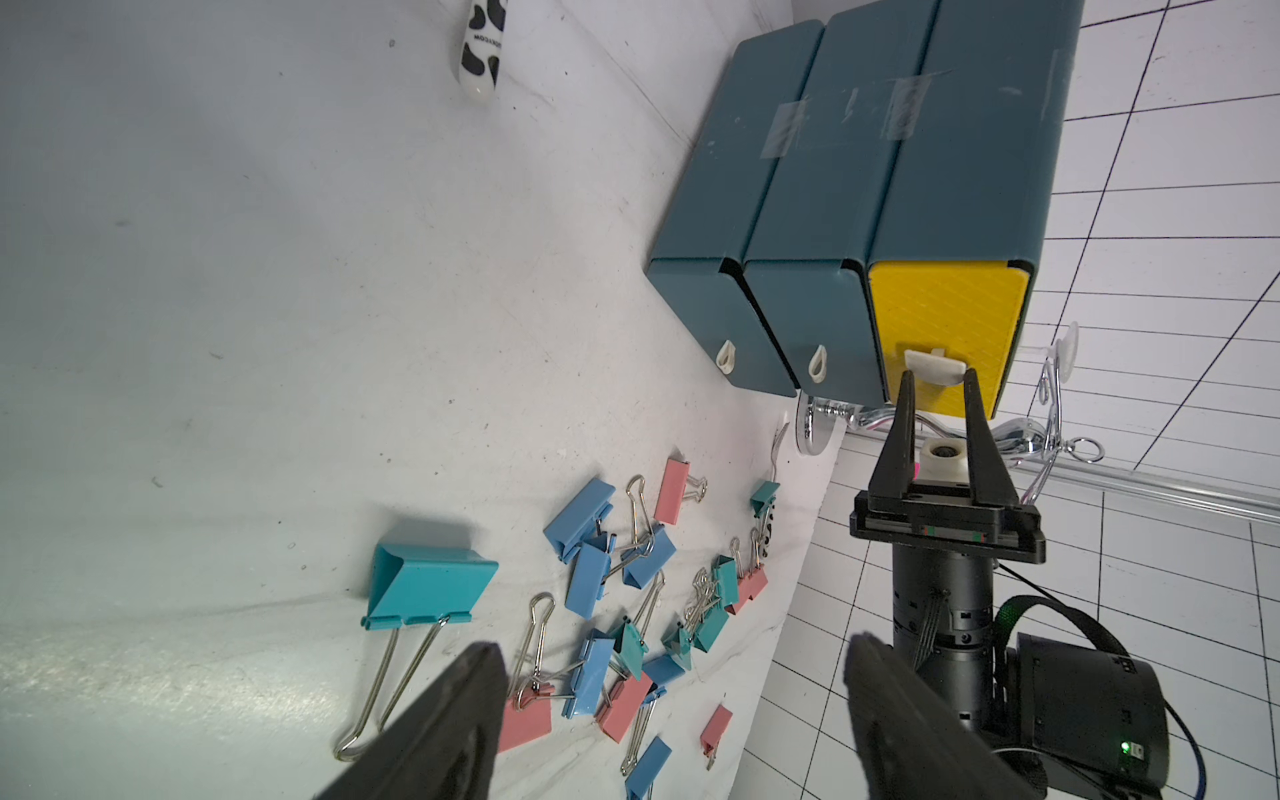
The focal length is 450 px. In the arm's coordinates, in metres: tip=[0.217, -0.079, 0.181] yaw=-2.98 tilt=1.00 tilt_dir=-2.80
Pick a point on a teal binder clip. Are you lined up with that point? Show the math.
Teal binder clip: pixel (429, 585)
Where the gripper would land, going straight down: (318, 462)
Gap right in the image: about 0.023 m
Gap up in the image: about -0.063 m
Image right, in the arm's axes = (cos(yaw), sin(yaw)) = (cos(-2.98), sin(-2.98)) = (-0.987, -0.161)
Image up, in the arm's axes = (-sin(yaw), cos(yaw)) = (0.161, -0.987)
Move = gap right * image right + gap up * image up = 0.023 * (-0.987, -0.161) + (-0.063) * (0.161, -0.987) = (-0.033, 0.058) m
Target = tip + move = (0.217, -0.079) + (-0.033, 0.058) = (0.184, -0.021) m
Distance to move = sqrt((-0.033)^2 + 0.058^2) = 0.067 m
Lined up (within 0.02 m)? 0.067 >= 0.02, so no
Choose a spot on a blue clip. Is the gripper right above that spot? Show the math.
Blue clip: pixel (589, 507)
Where the gripper would land, going straight down: (318, 462)
Gap right in the image: about 0.133 m
Gap up in the image: about -0.078 m
Image right, in the arm's axes = (cos(yaw), sin(yaw)) = (cos(-2.98), sin(-2.98)) = (-0.987, -0.161)
Image up, in the arm's axes = (-sin(yaw), cos(yaw)) = (0.161, -0.987)
Move = gap right * image right + gap up * image up = 0.133 * (-0.987, -0.161) + (-0.078) * (0.161, -0.987) = (-0.144, 0.056) m
Target = tip + move = (0.217, -0.079) + (-0.144, 0.056) = (0.073, -0.023) m
Distance to move = sqrt((-0.144)^2 + 0.056^2) = 0.155 m
Lined up (within 0.02 m)? 0.155 >= 0.02, so no
